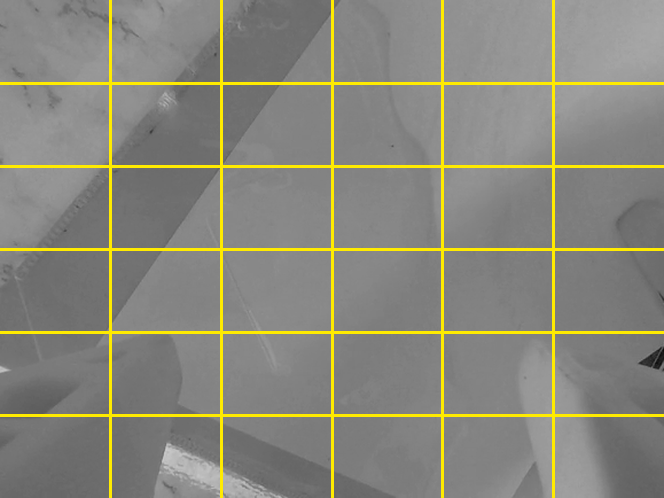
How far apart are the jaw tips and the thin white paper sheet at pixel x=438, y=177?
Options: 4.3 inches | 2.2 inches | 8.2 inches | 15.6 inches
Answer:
4.3 inches
